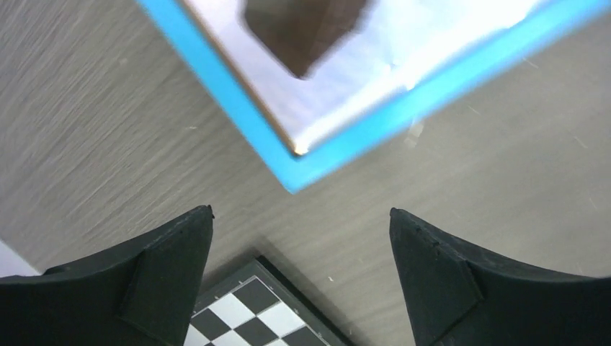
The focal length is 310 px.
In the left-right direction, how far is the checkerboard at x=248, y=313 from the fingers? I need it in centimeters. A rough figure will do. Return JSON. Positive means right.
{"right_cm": -5}
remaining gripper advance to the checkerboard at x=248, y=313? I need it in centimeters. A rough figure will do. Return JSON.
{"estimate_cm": 1}
